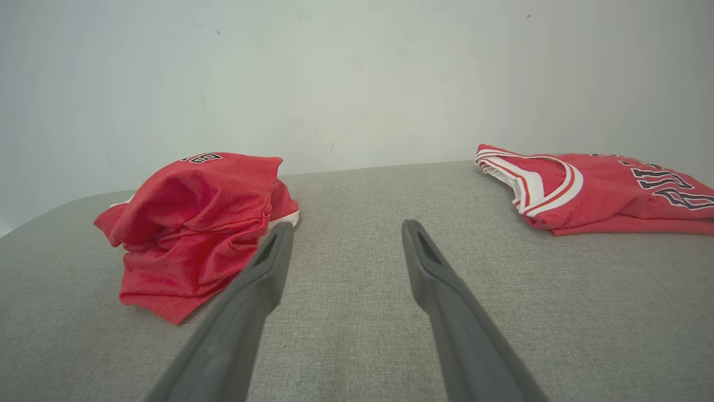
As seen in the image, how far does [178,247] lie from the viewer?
213 millimetres

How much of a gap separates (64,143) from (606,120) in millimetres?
1257

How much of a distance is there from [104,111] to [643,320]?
95.4 cm

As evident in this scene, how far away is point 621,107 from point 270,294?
73.4 cm

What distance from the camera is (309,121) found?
58.9 centimetres

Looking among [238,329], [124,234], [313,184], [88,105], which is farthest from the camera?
[88,105]

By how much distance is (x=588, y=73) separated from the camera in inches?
19.53

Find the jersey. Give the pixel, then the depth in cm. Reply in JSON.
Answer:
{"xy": [597, 189], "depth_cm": 25.4}

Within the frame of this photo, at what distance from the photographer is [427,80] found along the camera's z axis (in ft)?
1.739

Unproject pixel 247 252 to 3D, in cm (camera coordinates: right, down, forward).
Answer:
(-9.5, 2.7, 23.2)

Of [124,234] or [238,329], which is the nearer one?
[238,329]

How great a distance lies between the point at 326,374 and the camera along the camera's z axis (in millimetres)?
174

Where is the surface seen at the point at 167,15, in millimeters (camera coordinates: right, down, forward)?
(-374, -398, 511)

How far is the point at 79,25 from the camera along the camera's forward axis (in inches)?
20.75

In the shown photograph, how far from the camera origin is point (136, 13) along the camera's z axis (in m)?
0.512

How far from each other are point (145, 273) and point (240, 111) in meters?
0.468

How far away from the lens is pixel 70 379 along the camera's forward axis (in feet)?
0.610

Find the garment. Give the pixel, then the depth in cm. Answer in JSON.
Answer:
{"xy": [195, 218], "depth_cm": 21.4}

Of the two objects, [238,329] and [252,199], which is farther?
[252,199]
